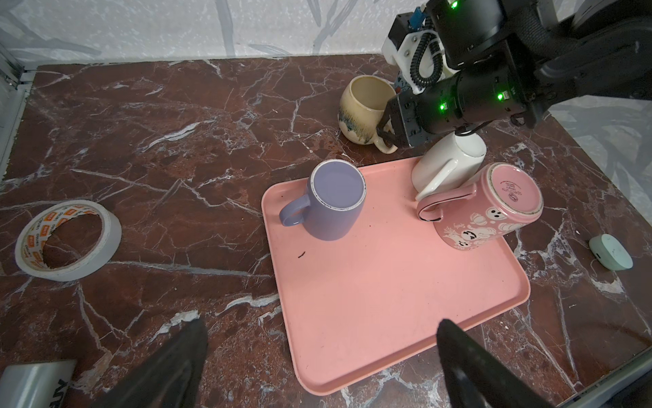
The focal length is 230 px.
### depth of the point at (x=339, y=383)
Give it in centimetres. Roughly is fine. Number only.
27

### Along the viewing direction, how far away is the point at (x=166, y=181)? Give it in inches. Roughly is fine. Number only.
14

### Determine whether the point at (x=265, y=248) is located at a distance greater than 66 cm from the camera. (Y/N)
N

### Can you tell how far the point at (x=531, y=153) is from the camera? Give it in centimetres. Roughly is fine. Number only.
52

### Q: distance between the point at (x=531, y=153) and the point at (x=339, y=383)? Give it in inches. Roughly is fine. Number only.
24

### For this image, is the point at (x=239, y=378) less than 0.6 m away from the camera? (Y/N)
Y

